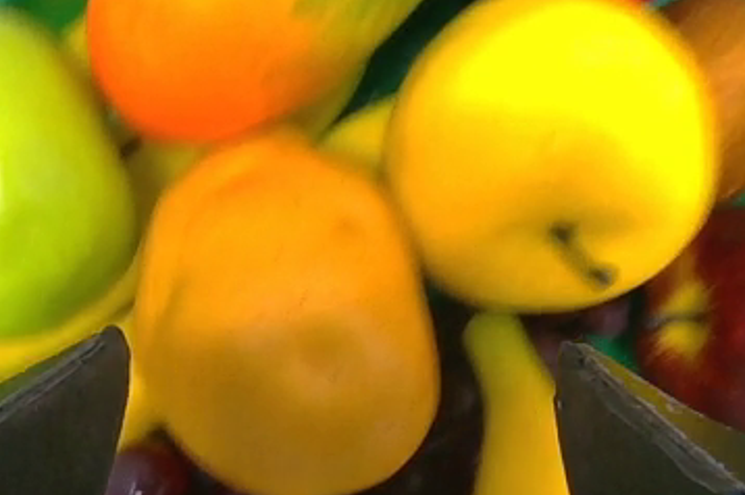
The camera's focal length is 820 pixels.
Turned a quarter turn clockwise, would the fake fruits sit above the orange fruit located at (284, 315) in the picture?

No

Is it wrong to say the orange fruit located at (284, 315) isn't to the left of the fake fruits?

Yes

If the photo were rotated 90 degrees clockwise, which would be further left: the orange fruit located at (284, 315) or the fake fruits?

The orange fruit

